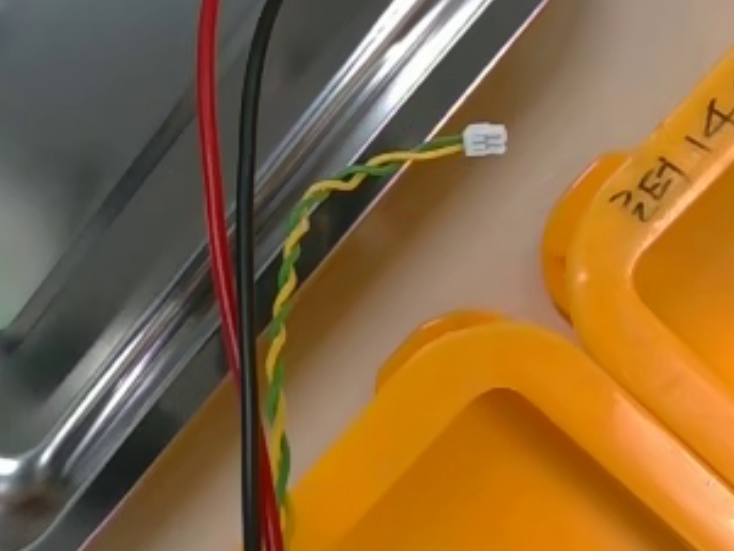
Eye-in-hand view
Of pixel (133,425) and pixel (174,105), pixel (174,105) is lower.
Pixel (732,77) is 6.7 centimetres above the work surface.
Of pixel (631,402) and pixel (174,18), pixel (174,18) is lower.
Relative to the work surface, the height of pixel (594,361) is 6.7 centimetres.
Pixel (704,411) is 6.6 centimetres above the work surface.
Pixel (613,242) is 6.7 centimetres above the work surface.
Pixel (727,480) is 6.5 centimetres above the work surface.
